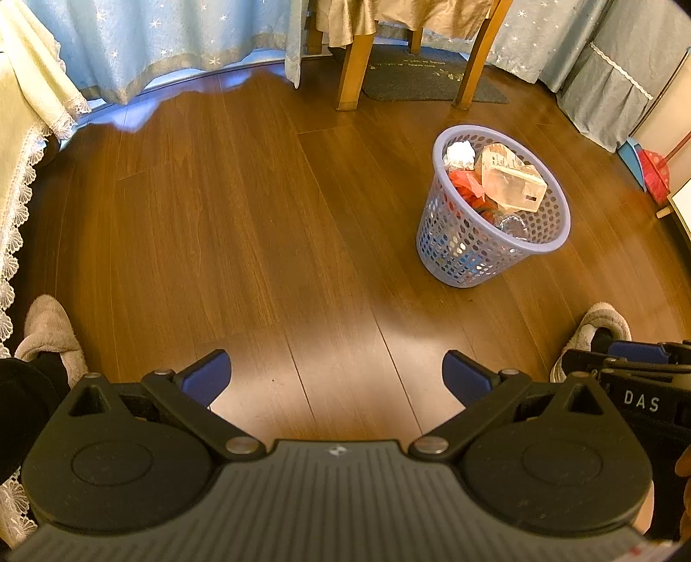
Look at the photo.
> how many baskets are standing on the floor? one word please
one
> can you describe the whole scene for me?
a dark two-jawed gripper with blue pads reaches out over a shiny brown wood floor. a purple basket with holes in it holds some rubbish, and there are pale blue curtains and wooden furniture legs behind it. someone's fuzzy slippers show at the left and right sides.
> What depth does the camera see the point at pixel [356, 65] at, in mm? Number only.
627
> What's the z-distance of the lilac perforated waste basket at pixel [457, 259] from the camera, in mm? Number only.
485
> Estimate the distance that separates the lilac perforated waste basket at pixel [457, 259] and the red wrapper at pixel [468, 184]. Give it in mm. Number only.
120
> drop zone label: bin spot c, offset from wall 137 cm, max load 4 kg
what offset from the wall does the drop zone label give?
137 cm
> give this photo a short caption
gripper facing a basket on a wooden floor
